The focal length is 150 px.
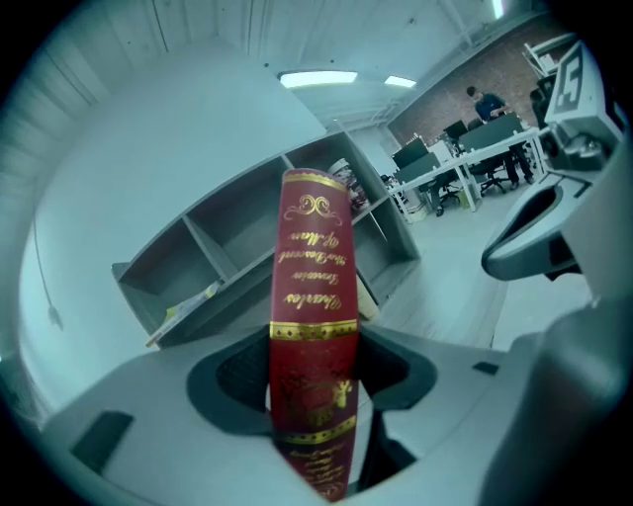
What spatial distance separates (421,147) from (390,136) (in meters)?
3.115

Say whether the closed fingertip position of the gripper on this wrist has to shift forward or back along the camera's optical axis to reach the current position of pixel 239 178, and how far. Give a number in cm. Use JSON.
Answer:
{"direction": "forward", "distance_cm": 22.4}

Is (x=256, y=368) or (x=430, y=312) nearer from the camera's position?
(x=256, y=368)

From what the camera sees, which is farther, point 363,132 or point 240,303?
point 363,132

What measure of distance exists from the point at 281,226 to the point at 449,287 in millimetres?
456

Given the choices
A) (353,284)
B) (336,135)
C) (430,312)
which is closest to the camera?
(353,284)

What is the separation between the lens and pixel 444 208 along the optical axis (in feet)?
7.215

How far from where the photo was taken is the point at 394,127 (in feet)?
11.744

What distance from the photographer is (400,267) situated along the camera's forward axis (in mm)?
547

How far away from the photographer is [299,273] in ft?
0.249

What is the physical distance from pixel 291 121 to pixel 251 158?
257mm

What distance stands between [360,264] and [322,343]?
553mm

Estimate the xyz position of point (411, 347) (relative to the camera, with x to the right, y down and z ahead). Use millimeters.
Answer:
(38, 38, 47)

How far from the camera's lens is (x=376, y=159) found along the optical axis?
3582 millimetres

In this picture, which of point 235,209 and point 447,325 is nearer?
point 447,325

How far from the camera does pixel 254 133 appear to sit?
1.523 feet

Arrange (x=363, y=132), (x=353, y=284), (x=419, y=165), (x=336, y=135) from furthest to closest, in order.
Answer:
(x=363, y=132) → (x=419, y=165) → (x=336, y=135) → (x=353, y=284)

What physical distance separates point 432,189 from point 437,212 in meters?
0.422

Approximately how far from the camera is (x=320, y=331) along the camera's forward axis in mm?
70

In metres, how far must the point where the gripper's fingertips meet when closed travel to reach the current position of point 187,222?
0.390

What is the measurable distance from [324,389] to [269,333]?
0.043 meters

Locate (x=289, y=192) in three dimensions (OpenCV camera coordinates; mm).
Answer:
(-18, -40, 94)

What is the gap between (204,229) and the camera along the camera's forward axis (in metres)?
0.372

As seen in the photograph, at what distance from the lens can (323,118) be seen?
2.422m

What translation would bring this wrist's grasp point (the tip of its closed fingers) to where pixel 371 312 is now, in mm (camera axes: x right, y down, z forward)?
(157, 126, 300)

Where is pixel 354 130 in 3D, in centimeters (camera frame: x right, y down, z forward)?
(107.5, -339.7, 340.2)

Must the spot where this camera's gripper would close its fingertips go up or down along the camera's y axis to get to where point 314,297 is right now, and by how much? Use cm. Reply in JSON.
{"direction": "up", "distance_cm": 3.0}
